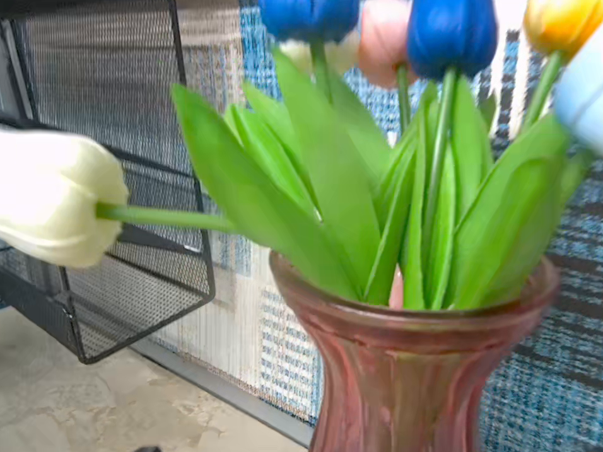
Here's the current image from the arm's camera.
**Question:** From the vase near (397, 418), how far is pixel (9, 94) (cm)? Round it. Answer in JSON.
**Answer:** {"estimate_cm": 69}

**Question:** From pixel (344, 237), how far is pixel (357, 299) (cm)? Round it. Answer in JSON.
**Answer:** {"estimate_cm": 2}

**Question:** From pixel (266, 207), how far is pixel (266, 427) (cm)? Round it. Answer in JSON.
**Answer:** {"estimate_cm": 31}

